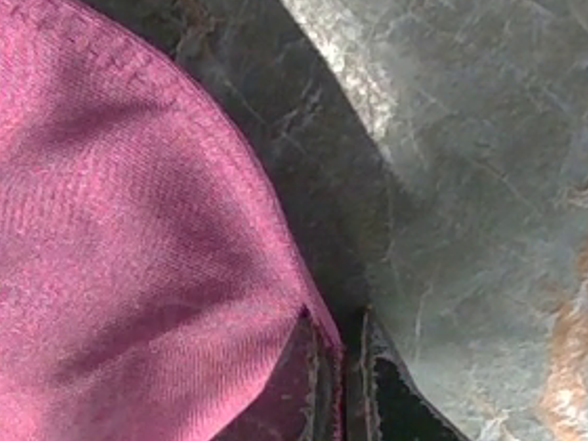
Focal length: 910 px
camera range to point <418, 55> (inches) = 5.0
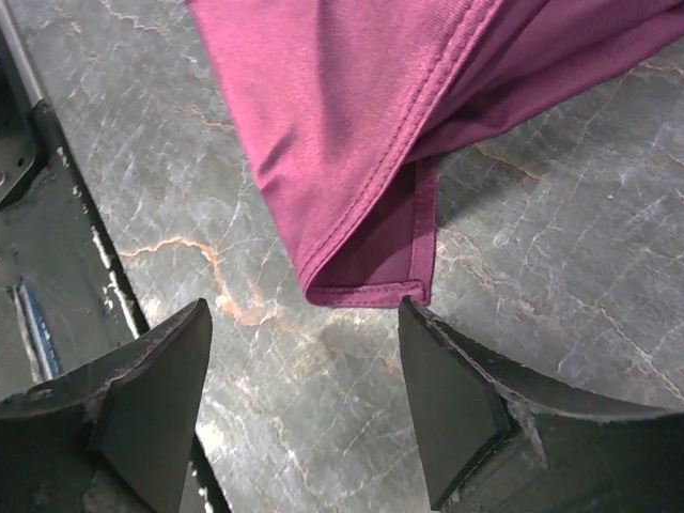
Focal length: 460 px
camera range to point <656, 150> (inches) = 6.0
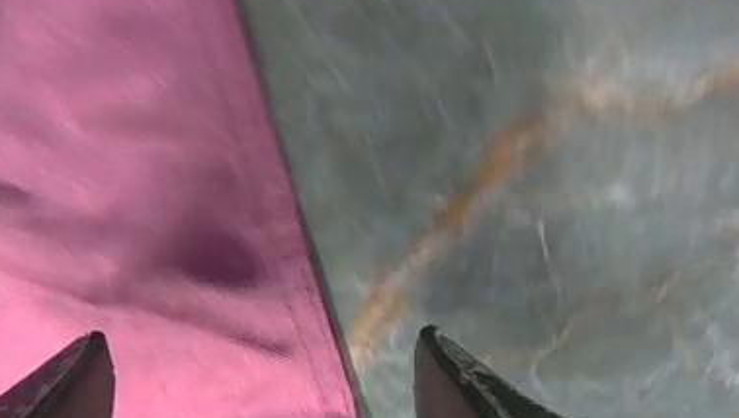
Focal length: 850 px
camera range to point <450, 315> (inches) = 6.2
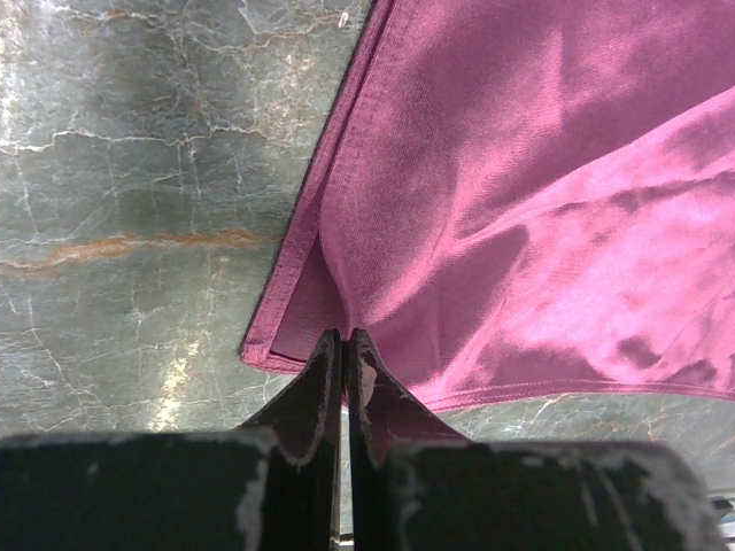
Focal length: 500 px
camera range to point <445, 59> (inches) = 5.4
